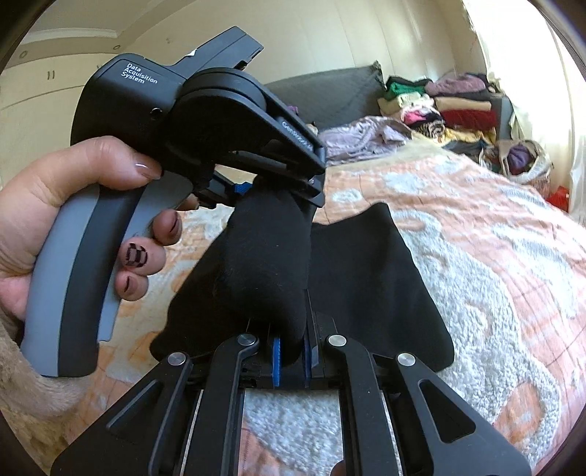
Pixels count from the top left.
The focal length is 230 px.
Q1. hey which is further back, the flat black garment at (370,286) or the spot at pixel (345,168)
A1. spot at pixel (345,168)

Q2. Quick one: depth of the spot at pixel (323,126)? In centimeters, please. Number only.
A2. 175.3

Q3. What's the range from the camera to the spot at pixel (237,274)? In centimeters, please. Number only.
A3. 8.9

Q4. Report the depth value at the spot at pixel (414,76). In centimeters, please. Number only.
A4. 155.7

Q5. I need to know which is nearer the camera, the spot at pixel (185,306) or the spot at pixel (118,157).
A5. spot at pixel (118,157)

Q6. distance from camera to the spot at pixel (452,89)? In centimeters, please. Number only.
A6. 104.3

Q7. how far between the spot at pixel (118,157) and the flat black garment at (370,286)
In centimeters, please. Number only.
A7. 18.5

